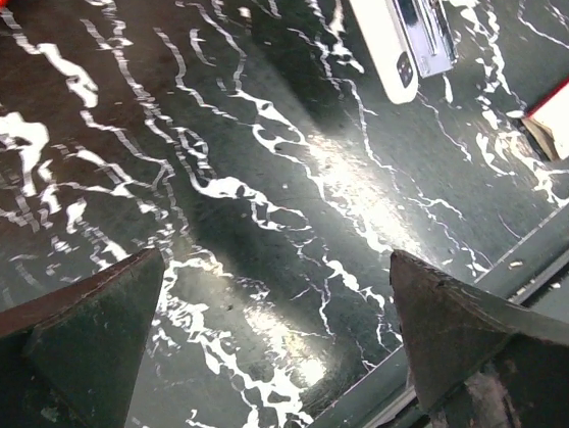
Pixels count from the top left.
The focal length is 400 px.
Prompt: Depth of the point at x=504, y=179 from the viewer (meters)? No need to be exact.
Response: 0.30

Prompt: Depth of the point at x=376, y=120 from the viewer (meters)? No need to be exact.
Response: 0.29

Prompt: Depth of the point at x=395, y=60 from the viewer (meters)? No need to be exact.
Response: 0.18

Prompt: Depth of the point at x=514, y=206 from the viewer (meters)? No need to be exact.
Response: 0.30

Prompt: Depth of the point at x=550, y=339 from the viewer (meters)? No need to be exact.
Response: 0.07

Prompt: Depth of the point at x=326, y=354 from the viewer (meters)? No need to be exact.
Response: 0.30

